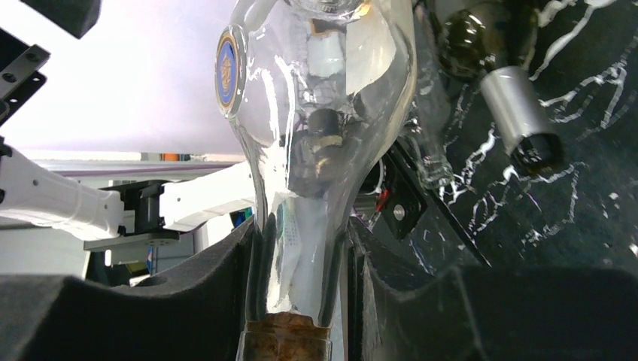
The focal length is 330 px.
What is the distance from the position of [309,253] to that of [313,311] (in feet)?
0.066

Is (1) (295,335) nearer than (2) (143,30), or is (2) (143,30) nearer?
(1) (295,335)

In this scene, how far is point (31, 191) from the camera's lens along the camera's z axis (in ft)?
1.065

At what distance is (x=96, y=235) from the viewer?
0.433 m

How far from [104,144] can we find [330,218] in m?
0.697

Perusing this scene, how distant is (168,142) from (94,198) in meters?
0.306

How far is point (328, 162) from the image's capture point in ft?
0.369

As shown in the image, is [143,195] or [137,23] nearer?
[143,195]

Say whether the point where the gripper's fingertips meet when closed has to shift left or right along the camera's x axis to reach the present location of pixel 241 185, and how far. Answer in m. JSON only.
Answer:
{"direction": "left", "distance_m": 0.090}

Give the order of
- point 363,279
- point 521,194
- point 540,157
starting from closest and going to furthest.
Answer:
point 363,279 < point 540,157 < point 521,194

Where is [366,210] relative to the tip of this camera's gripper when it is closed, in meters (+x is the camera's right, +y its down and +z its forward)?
(0.077, 0.022, 0.340)

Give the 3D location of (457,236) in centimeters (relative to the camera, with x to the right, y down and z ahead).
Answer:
(14.3, 5.4, 33.7)

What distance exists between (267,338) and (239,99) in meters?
0.082

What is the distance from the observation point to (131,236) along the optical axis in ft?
1.474

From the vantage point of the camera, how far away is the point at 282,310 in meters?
0.111

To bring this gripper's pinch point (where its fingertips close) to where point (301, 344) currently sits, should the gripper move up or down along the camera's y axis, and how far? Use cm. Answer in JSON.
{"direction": "down", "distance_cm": 3.6}

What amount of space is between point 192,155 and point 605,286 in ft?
2.563

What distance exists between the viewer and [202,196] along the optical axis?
43.2 centimetres

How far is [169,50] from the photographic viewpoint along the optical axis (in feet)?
1.812

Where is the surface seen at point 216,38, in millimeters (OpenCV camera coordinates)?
(-179, -252, 562)

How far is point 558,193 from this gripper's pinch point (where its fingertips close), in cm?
20.9

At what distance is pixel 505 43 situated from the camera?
0.712ft

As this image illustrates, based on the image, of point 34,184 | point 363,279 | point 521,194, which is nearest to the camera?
point 363,279

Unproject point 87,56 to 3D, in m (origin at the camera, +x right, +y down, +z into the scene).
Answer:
(-0.373, -0.204, 0.518)

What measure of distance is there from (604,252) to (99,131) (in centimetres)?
75.4

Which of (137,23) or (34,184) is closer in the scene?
(34,184)

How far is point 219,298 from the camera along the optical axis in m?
0.077
